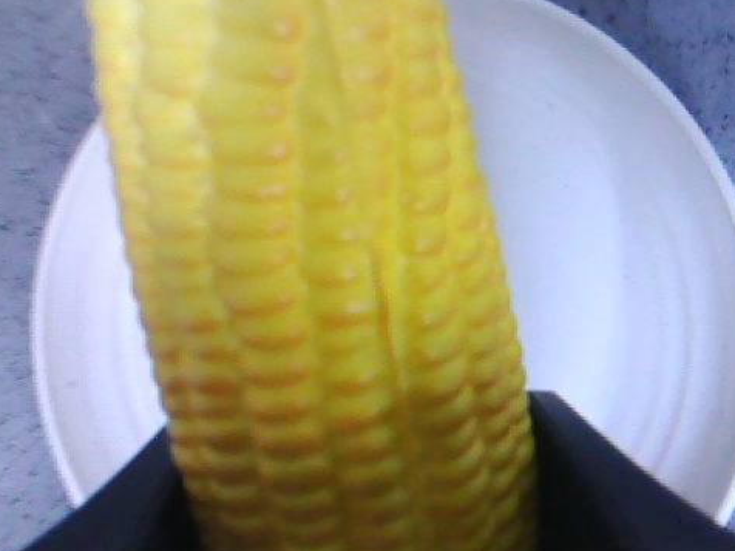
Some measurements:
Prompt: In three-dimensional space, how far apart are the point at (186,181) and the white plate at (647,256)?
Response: 146 mm.

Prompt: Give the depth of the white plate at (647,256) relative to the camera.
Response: 196 mm.

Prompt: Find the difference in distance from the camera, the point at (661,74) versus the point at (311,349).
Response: 117 mm.

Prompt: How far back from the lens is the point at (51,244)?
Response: 217 mm.

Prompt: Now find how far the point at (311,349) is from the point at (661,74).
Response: 157 mm.

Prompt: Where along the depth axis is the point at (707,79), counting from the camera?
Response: 200 mm.

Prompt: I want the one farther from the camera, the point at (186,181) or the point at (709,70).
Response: The point at (709,70).

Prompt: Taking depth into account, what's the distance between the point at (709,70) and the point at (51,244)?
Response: 185 mm.

